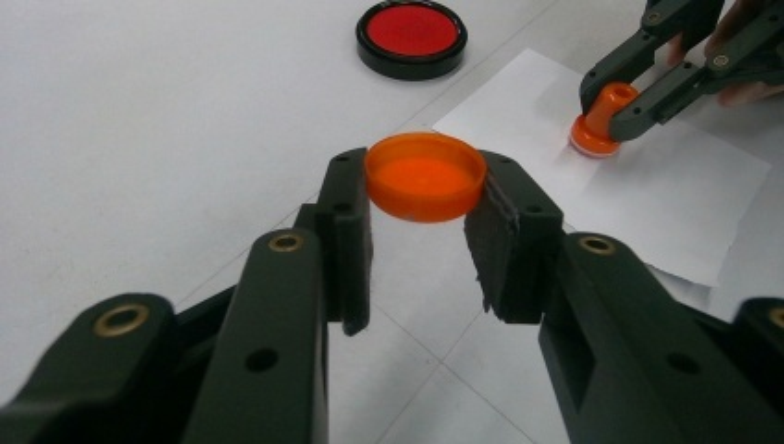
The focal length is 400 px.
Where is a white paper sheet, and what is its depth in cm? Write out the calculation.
Position in the image: (662, 197)
Endpoints: (468, 100), (736, 225)
Apparent span = sqrt((736 - 468)**2 + (225 - 100)**2) = 296 px
Actual span ~ 14.4 cm
Distance from the camera = focal length * actual span / apparent span = 400 * 14.4 / 296 = 19.5 cm
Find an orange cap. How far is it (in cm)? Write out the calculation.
Position in the image: (426, 169)
Endpoints: (367, 177), (483, 177)
Apparent span = 483 - 367 = 116 px
Actual span ~ 3.0 cm
Distance from the camera = focal length * actual span / apparent span = 400 * 3.0 / 116 = 10.3 cm
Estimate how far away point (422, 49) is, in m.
0.235
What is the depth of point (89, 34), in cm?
25.2
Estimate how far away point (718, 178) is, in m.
0.202
